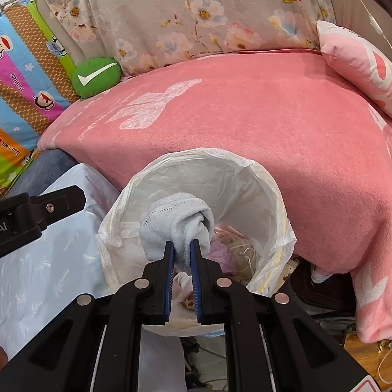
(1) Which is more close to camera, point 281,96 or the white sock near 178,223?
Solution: I'd say the white sock near 178,223.
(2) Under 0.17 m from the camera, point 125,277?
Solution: no
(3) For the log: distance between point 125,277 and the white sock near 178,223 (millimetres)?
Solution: That's roughly 155 mm.
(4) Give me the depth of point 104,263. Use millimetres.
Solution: It's about 211 mm away.
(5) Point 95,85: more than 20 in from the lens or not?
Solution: yes
